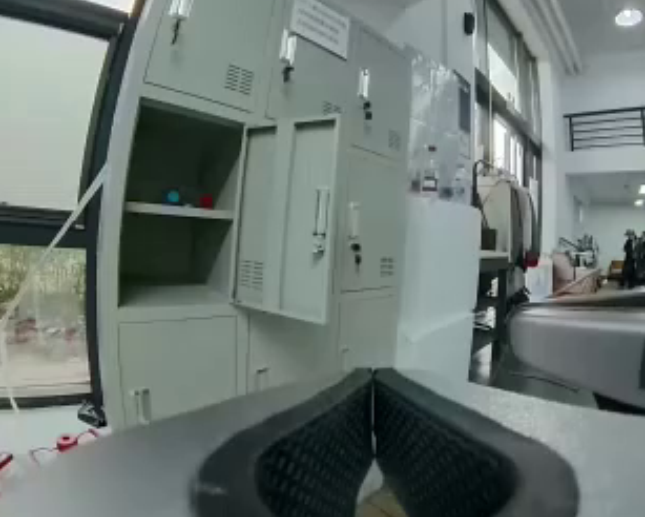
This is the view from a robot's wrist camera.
**the depth at the door at (303, 215)? [meters] Return JSON.**
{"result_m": 0.64}

**the depth at the spot at pixel (488, 68)? [meters] Return JSON.**
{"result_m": 2.98}

**the depth at the spot at pixel (564, 125)? [meters] Return JSON.**
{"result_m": 4.93}

**the depth at the spot at pixel (431, 47)? [meters] Return JSON.**
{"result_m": 1.86}

**the depth at the spot at pixel (354, 70)? [meters] Return JSON.**
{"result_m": 0.88}

